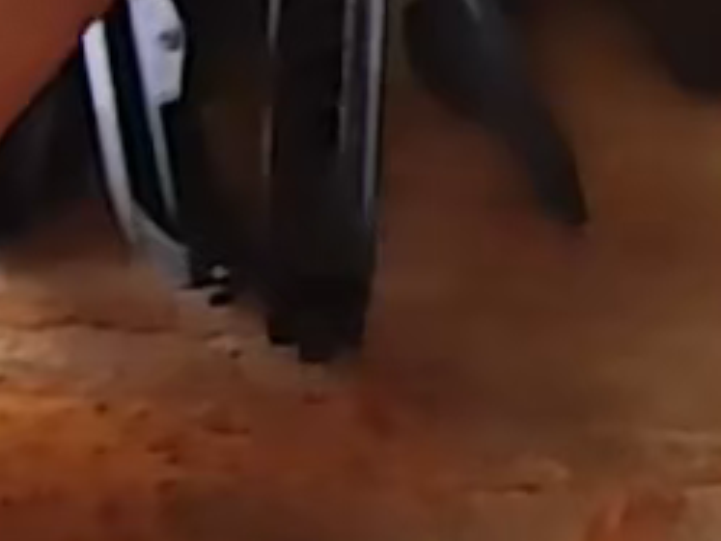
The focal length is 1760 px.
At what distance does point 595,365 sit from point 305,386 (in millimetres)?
49

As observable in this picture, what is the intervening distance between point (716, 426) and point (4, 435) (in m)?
0.118

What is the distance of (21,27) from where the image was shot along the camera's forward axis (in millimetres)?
220

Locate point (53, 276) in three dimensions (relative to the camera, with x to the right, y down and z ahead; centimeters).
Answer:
(-5.0, 0.1, 29.9)

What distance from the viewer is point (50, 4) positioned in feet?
0.721

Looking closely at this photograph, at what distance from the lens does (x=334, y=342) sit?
29.1 centimetres

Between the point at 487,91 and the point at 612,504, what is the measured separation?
0.072 m

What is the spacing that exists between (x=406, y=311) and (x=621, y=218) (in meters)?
0.040

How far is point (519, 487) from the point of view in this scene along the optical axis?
29.5 cm

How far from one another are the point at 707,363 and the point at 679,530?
0.029 meters

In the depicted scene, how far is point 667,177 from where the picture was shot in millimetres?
300

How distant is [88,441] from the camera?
0.297 meters

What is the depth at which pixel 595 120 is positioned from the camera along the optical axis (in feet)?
0.979

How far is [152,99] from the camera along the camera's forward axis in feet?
0.944

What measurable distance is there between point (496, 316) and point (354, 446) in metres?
0.032

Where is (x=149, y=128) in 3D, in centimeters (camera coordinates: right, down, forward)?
(-3.4, -2.3, 28.8)

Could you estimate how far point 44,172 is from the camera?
0.971 ft

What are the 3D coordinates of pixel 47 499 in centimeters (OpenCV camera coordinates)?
(-5.1, 3.7, 29.5)
